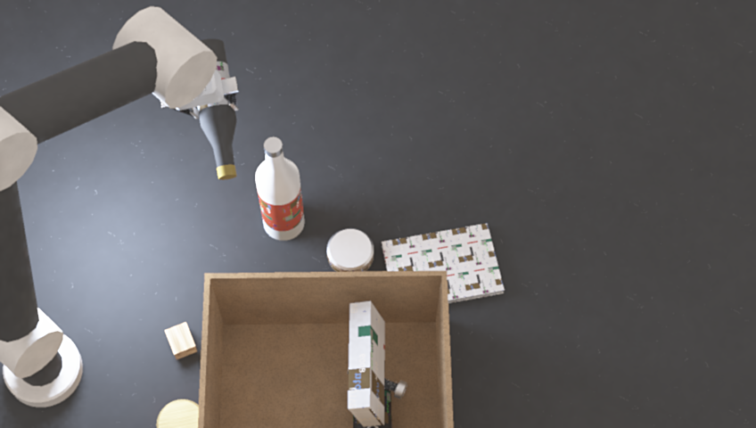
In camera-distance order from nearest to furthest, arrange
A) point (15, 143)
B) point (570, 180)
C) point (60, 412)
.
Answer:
point (15, 143) < point (60, 412) < point (570, 180)

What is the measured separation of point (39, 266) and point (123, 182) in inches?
8.75

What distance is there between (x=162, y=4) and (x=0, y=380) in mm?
829

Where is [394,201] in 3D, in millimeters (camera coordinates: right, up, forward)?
(31, 24, 2433)

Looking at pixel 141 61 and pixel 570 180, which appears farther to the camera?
pixel 570 180

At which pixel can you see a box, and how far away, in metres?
(366, 364), 2.103 metres

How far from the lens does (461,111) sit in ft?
8.257

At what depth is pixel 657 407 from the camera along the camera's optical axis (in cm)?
226.1

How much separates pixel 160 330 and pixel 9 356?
33.1 centimetres

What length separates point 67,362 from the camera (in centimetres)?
225.6

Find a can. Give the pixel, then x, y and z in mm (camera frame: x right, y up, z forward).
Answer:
(350, 251), at (-50, -67, 2350)

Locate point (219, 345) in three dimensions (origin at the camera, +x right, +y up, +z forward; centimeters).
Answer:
(-27.7, -23.0, 225.5)

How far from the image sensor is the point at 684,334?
7.612ft

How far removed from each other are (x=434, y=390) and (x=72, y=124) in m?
0.859

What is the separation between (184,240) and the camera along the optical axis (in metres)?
2.396

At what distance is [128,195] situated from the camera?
2435mm

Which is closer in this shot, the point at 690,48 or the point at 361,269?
the point at 361,269

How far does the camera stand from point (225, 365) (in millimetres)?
2288

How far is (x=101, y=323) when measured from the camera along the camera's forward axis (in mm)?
2325
